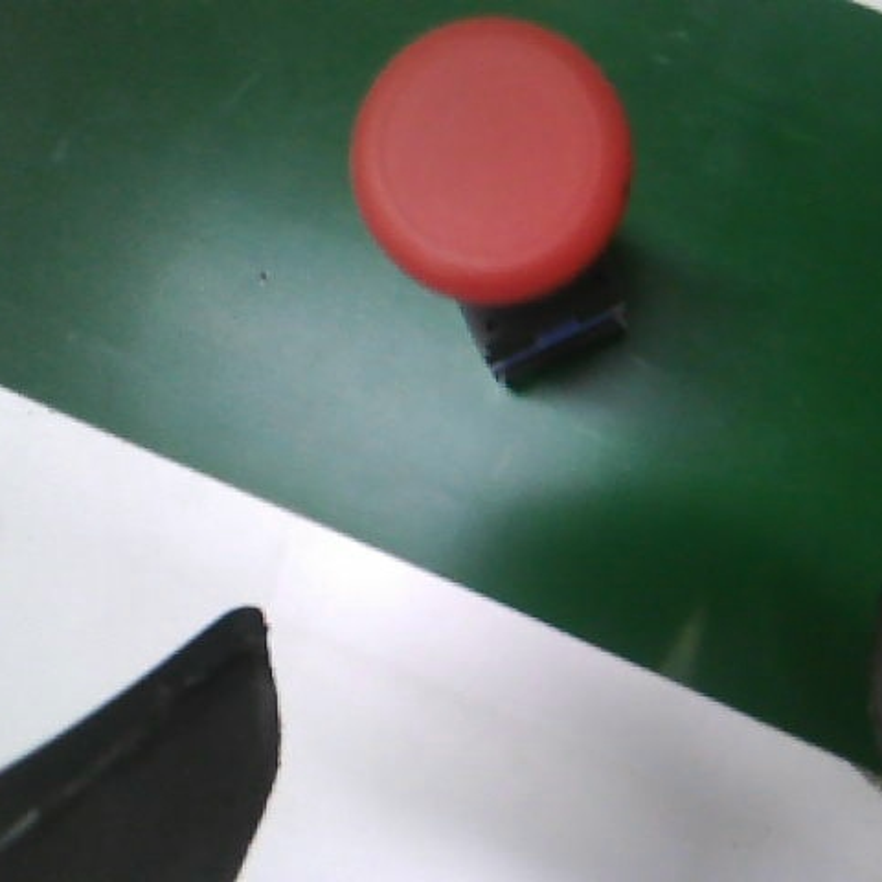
Give your best guess for how wide the red button is.
A. 9.9 centimetres B. 5.8 centimetres C. 3.4 centimetres D. 16.7 centimetres
-> C
